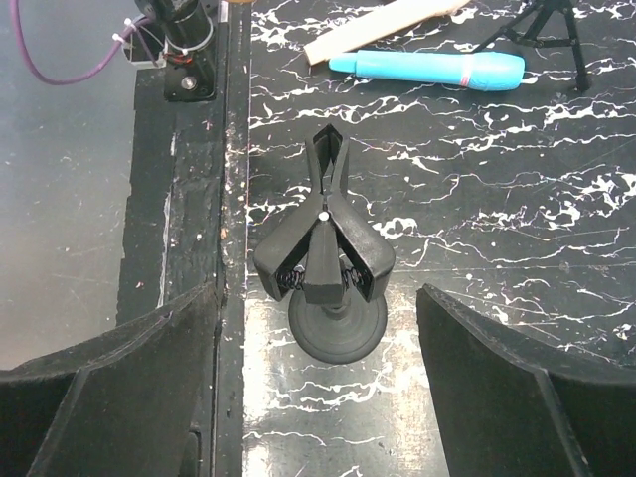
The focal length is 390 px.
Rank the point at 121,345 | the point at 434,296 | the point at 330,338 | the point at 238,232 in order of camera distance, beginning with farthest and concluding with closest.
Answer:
the point at 238,232 → the point at 330,338 → the point at 434,296 → the point at 121,345

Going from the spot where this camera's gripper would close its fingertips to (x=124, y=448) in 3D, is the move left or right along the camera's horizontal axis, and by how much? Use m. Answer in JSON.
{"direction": "left", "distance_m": 0.039}

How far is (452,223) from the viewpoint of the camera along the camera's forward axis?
18.03 inches

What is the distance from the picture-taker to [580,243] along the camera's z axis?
44.3cm

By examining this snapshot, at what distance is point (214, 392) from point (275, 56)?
1.431 ft

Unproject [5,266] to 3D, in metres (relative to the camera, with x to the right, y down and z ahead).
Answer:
(-0.391, 0.030, 0.481)

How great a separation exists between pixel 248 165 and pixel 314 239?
37.4cm

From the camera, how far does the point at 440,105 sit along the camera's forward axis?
1.629 feet

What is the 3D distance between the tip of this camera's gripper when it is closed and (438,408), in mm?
58

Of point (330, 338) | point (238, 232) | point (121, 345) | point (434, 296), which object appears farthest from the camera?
point (238, 232)

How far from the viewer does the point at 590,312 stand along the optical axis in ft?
1.391

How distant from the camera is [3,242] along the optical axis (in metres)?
0.489

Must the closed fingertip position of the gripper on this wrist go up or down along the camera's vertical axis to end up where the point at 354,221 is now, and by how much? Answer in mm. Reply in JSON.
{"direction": "up", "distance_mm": 28}

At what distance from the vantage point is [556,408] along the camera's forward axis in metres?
0.062

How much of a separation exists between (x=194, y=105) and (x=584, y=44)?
20.57 inches

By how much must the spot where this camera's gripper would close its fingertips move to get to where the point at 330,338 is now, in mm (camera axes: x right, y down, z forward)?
(15, 87, 284)

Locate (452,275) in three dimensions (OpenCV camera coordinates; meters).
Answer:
(0.153, 0.038, 0.443)

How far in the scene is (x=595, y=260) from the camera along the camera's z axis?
43.7 cm

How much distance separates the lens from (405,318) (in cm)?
43.4

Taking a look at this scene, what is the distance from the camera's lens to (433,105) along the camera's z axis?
0.497 meters

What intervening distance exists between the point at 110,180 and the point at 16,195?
0.421ft

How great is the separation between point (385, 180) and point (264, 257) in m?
0.359

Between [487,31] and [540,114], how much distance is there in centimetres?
13.8

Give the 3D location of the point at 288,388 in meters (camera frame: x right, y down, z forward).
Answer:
(-0.033, 0.159, 0.424)

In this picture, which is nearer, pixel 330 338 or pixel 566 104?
pixel 330 338

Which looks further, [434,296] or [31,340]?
[31,340]
